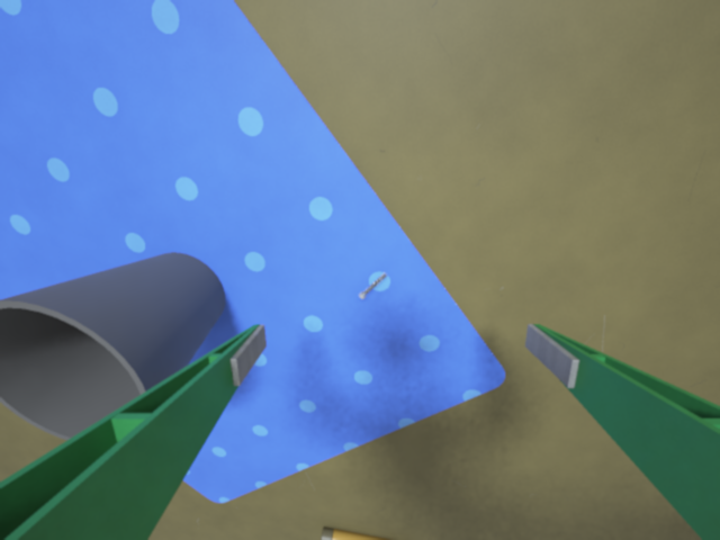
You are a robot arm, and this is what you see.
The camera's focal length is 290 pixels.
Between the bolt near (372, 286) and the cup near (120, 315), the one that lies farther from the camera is the bolt.
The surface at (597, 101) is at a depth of 13 cm.
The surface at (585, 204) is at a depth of 15 cm.
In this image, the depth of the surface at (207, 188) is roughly 17 cm.
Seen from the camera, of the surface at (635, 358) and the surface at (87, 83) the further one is the surface at (635, 358).
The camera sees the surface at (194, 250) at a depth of 19 cm.
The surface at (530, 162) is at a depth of 15 cm.
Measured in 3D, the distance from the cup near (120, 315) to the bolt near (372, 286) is 12 cm.
